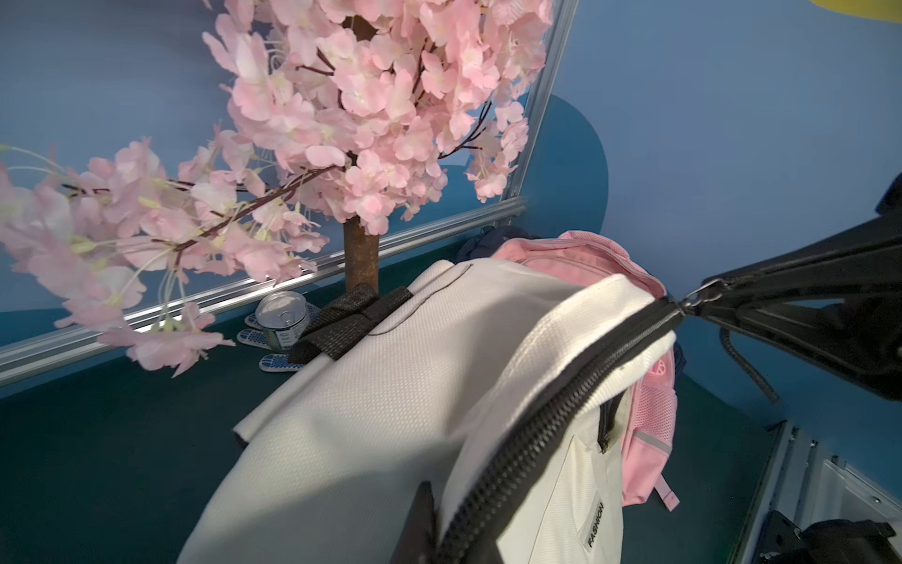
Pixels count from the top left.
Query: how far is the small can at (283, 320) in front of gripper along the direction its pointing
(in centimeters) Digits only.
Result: 34.3
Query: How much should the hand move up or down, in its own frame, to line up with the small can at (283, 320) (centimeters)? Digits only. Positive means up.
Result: -15.2
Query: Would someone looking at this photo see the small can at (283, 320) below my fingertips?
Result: no
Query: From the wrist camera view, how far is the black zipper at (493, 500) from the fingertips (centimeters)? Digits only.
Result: 3.1
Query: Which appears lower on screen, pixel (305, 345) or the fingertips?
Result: the fingertips
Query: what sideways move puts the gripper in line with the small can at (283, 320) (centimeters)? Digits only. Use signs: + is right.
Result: -24.2
